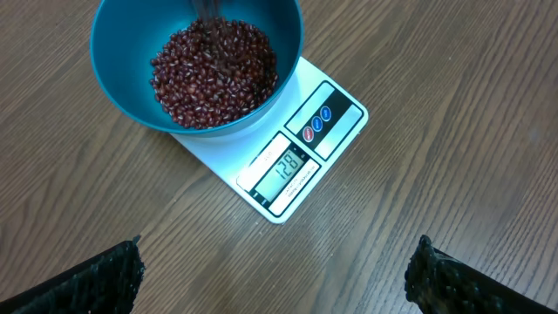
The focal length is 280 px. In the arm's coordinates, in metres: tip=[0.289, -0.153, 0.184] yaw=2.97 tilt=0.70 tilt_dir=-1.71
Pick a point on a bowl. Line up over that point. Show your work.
Bowl: pixel (134, 24)
Spot straight below the gripper: (283, 239)
Error right in the picture ~ -0.136 m
Error up in the picture ~ 0.188 m
Picture right, in the arm's axes = (cos(yaw), sin(yaw)) = (cos(2.97), sin(2.97)) = (-0.985, 0.171)
Picture up, in the arm's axes = (-sin(yaw), cos(yaw)) = (-0.171, -0.985)
Move = error right * picture right + error up * picture up = -0.136 * (-0.985, 0.171) + 0.188 * (-0.171, -0.985) = (0.102, -0.208) m
Target = tip + move = (0.289, -0.153) + (0.102, -0.208) = (0.391, -0.361) m
Length of the move = sqrt(0.102**2 + (-0.208)**2) = 0.232 m
Lined up before moving (within 0.02 m)? 0.232 >= 0.02, so no
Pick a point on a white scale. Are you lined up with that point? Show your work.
White scale: pixel (272, 160)
Spot straight below the gripper: (283, 239)
Error right in the picture ~ -0.011 m
Error up in the picture ~ 0.075 m
Picture right, in the arm's axes = (cos(yaw), sin(yaw)) = (cos(2.97), sin(2.97)) = (-0.985, 0.171)
Picture up, in the arm's axes = (-sin(yaw), cos(yaw)) = (-0.171, -0.985)
Move = error right * picture right + error up * picture up = -0.011 * (-0.985, 0.171) + 0.075 * (-0.171, -0.985) = (-0.002, -0.076) m
Target = tip + move = (0.289, -0.153) + (-0.002, -0.076) = (0.287, -0.229) m
Length of the move = sqrt((-0.002)**2 + (-0.076)**2) = 0.076 m
Lined up (within 0.02 m)? 0.076 >= 0.02, so no
